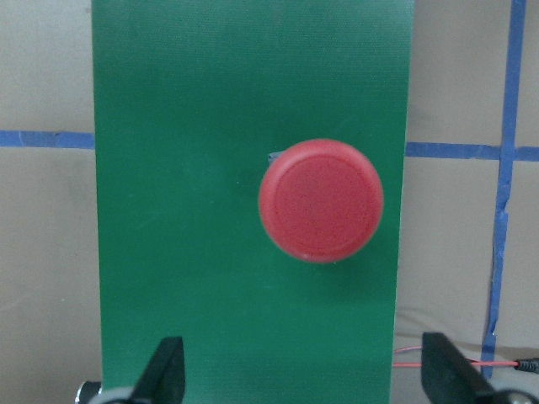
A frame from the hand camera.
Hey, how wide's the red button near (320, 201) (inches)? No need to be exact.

I'd say 2 inches.

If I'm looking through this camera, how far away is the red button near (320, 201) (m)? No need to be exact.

Roughly 0.15 metres.

